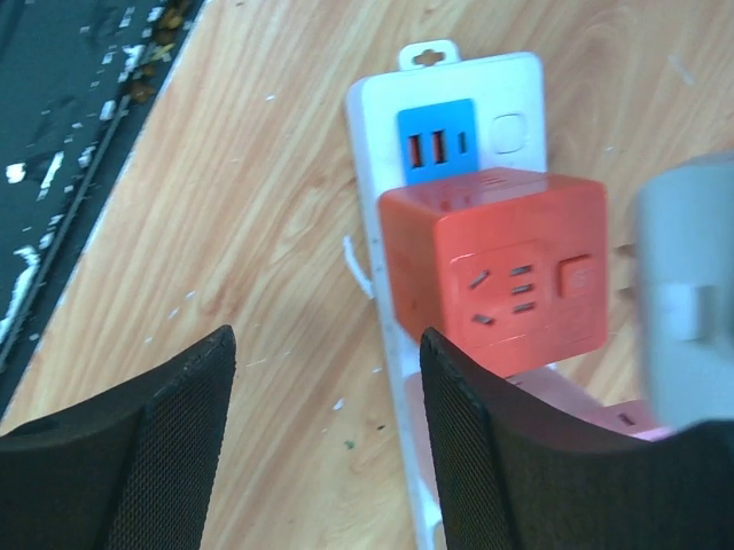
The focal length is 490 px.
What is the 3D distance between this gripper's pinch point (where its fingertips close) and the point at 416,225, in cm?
4.6

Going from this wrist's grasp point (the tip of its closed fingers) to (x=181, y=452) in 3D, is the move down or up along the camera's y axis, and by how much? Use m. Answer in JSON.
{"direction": "down", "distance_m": 0.017}

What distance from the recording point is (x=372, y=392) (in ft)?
0.841

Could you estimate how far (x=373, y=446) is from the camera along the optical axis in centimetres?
26.5

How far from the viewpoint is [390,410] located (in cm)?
26.2

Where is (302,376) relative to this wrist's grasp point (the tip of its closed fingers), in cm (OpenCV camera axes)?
(-2.0, 3.1, 9.4)

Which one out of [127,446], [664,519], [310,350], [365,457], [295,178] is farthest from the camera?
[365,457]

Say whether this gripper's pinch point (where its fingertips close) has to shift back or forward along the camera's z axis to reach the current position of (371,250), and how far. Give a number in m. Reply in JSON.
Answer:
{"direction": "forward", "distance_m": 0.079}

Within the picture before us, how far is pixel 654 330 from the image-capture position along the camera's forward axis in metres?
0.118

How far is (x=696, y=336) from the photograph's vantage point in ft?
0.364

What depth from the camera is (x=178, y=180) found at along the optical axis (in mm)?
202

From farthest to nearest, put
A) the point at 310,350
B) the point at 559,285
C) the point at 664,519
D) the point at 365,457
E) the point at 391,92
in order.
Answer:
the point at 365,457 → the point at 310,350 → the point at 391,92 → the point at 559,285 → the point at 664,519

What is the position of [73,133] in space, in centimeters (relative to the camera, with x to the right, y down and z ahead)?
(-11.5, -5.6, 18.7)

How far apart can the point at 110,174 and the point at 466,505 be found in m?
0.182

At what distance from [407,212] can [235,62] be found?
9.9cm

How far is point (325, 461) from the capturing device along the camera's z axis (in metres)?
0.259

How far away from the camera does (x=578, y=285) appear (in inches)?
6.35

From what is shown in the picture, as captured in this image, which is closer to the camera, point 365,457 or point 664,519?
point 664,519

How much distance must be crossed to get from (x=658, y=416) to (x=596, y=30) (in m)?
0.195

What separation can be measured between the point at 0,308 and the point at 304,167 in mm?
140

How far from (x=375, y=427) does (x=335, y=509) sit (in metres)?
0.052

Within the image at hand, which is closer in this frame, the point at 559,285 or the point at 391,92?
the point at 559,285

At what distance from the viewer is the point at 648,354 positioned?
0.399 feet

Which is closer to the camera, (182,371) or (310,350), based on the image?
(182,371)

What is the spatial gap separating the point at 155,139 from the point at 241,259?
6.1 centimetres

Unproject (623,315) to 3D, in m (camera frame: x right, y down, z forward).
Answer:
(0.148, 0.023, 0.290)

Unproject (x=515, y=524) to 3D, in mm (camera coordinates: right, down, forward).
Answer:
(19, 33, 65)
